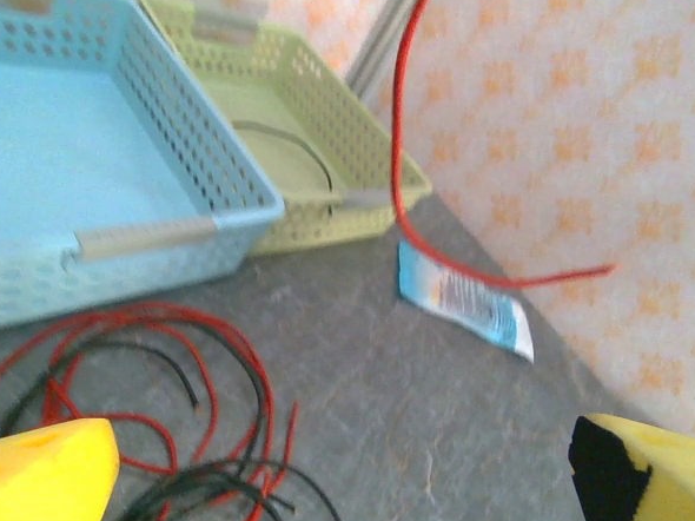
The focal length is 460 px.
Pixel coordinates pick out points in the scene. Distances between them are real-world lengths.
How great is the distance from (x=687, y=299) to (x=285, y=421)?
50.3 centimetres

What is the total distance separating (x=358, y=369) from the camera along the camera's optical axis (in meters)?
0.381

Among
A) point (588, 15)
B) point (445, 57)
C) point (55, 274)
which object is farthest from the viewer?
point (445, 57)

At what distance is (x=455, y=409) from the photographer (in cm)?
40.7

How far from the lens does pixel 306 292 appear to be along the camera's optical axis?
1.344ft

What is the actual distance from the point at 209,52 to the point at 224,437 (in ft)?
1.435

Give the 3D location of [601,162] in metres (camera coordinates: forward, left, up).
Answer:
(0.590, -0.319, 0.124)

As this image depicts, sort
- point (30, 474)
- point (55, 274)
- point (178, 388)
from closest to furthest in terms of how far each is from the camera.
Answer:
1. point (30, 474)
2. point (55, 274)
3. point (178, 388)

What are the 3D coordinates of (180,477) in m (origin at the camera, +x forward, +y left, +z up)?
(0.249, 0.092, -0.120)

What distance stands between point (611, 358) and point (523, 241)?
19.3 cm

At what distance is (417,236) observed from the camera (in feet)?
1.868

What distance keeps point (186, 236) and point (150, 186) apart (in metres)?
0.150

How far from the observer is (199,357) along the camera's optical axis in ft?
1.007

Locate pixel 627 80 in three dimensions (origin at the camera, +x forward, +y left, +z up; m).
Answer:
(0.559, -0.332, 0.213)

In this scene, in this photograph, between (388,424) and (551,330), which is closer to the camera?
(388,424)

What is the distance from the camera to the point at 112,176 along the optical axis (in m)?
0.379

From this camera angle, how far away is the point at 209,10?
49.8 centimetres

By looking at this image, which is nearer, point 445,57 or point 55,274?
point 55,274

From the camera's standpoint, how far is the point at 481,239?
71.4 centimetres

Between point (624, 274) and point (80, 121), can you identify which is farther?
point (624, 274)

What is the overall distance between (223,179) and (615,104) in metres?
0.486

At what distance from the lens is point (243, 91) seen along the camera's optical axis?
58.4 centimetres

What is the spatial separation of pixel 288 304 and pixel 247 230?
0.088m
